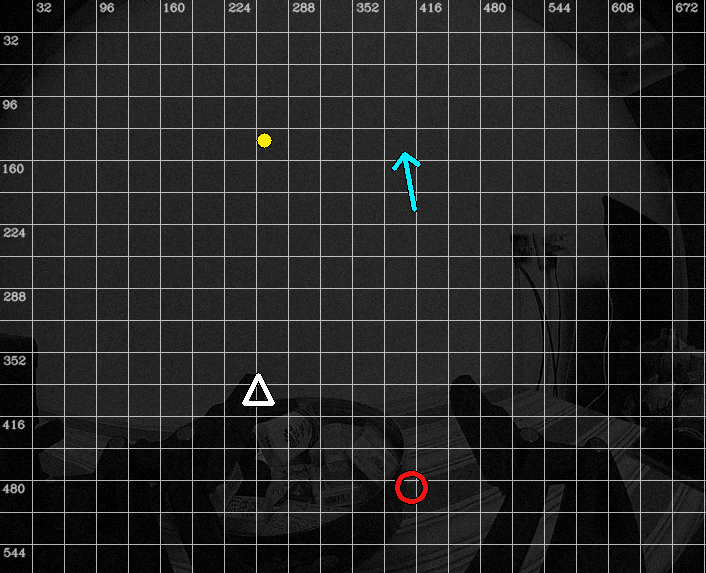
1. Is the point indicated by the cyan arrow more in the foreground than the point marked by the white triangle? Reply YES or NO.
NO
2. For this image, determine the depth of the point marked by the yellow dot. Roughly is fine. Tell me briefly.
Roughly 0.39 m from the viewpoint.
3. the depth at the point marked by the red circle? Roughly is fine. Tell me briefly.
0.23 m or so.
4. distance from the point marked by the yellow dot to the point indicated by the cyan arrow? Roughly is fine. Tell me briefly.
Somewhere around 0.25 m.
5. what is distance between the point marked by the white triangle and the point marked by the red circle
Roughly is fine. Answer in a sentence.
It comes to 0.23 m.
